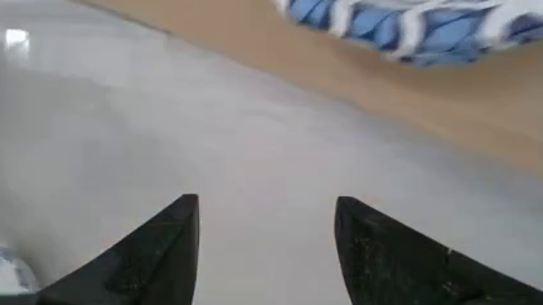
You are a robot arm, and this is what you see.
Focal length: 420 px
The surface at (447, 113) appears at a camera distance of 185 millimeters.
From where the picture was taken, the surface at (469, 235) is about 318 millimeters away.
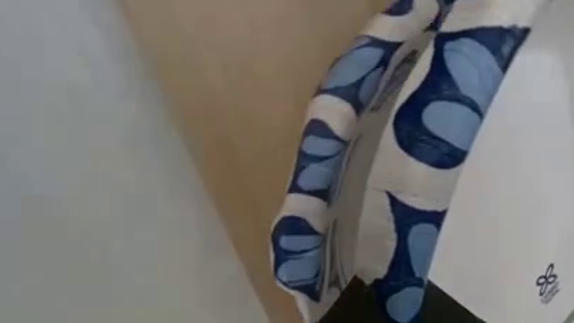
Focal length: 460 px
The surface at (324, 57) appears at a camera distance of 296 millimeters.
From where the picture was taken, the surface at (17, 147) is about 266 millimeters away.
